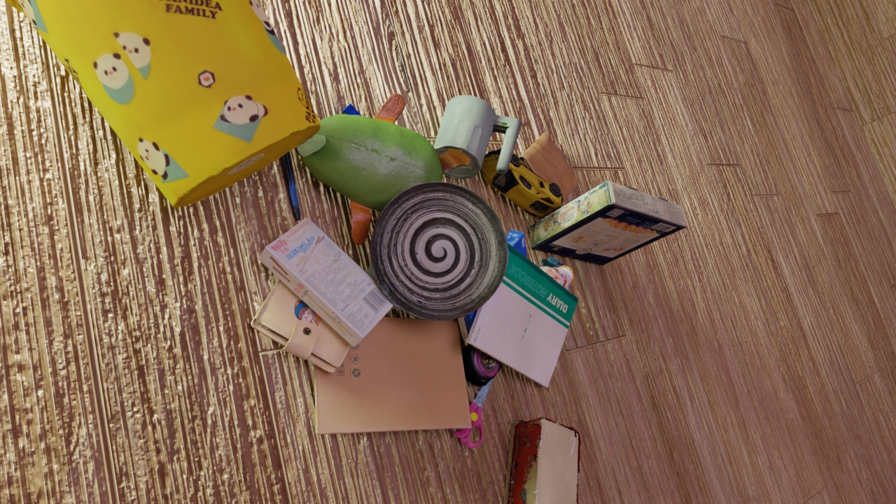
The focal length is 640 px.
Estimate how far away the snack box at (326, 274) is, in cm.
78.1
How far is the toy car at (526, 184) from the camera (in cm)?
104.5
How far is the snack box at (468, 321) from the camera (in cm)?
90.5
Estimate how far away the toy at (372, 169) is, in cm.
86.8
